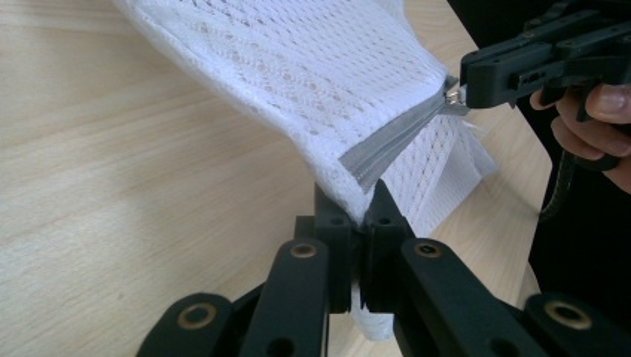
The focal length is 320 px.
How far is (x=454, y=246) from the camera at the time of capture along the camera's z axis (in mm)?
242

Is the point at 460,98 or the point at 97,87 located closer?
the point at 97,87

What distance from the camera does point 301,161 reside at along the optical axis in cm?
17.8

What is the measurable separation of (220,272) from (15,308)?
0.196ft

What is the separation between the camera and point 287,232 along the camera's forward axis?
15.5cm

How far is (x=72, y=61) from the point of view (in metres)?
0.123

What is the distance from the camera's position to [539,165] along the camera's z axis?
0.472 metres

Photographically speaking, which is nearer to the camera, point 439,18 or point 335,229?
point 335,229

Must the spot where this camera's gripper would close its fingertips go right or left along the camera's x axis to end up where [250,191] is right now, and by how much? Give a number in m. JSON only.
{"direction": "left", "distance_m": 0.040}

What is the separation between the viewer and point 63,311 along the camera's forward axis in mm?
95

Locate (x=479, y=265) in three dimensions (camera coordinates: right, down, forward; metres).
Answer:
(0.130, 0.069, 0.254)

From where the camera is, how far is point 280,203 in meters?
0.158

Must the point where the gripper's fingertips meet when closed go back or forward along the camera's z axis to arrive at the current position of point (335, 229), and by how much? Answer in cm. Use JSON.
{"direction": "back", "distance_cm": 3.5}

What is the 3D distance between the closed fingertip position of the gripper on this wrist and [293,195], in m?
0.056

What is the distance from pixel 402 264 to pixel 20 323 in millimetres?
105

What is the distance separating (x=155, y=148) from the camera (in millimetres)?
131

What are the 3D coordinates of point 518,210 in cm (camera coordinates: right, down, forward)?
(22.2, 3.5, 35.2)

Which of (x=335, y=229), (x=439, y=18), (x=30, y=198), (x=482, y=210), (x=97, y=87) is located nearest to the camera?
(x=335, y=229)

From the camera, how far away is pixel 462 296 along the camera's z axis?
0.185 ft

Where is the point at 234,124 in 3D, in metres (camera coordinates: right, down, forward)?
(-0.040, -0.027, 0.160)

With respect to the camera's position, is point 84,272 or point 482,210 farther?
point 482,210

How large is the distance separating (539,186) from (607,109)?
12.20 inches

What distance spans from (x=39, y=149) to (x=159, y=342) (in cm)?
9.5

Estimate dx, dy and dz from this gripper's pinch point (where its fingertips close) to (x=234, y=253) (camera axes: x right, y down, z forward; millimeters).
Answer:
(-43, 24, 21)

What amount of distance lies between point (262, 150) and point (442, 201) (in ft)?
0.511

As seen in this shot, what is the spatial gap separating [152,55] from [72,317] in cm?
10.9

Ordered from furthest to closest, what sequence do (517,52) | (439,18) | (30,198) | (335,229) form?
(439,18), (517,52), (30,198), (335,229)
